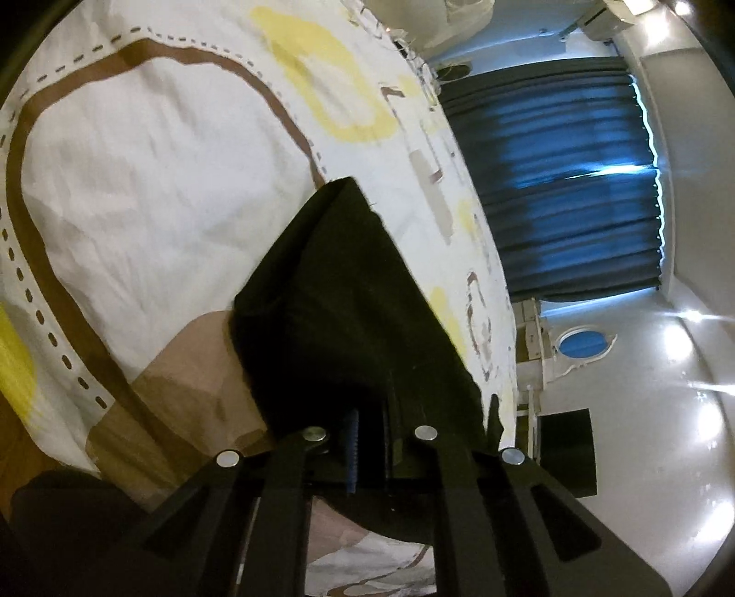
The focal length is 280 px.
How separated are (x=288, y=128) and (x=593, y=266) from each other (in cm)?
363.4

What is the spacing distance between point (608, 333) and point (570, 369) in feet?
2.433

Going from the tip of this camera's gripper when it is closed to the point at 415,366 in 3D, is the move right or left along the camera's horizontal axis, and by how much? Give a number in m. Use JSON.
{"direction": "right", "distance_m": 0.037}

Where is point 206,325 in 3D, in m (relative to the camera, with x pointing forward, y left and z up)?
(0.109, 0.071, -0.007)

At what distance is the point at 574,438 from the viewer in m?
1.692

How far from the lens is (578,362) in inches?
93.45

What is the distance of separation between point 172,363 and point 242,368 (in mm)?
34

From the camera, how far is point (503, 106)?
1987 millimetres

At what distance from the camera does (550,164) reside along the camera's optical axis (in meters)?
2.165

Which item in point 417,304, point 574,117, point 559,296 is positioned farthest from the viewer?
point 559,296

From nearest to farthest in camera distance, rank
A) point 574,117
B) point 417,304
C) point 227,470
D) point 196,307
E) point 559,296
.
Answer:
point 227,470, point 196,307, point 417,304, point 574,117, point 559,296

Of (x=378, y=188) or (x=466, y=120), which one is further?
(x=466, y=120)

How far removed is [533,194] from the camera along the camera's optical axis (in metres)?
2.422

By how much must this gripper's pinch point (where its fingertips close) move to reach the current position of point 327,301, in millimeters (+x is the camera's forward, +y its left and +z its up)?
(10, 21, 38)

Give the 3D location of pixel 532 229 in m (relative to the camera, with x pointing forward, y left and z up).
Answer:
(2.650, -1.787, 0.859)

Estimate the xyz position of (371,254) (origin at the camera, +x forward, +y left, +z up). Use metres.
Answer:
(0.196, -0.002, 0.037)

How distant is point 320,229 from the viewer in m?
0.153

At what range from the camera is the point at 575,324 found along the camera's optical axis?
2757 millimetres

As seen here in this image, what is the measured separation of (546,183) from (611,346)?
74.99 inches

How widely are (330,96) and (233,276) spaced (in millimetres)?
244

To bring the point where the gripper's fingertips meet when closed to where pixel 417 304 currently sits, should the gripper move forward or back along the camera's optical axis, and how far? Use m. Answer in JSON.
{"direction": "forward", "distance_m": 0.098}

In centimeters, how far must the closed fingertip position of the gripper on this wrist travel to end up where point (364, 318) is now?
5.3

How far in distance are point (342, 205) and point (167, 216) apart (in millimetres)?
109

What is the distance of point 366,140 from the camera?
0.973ft

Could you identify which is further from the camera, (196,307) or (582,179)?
(582,179)

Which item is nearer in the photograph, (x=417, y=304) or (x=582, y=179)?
(x=417, y=304)

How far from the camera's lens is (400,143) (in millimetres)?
410
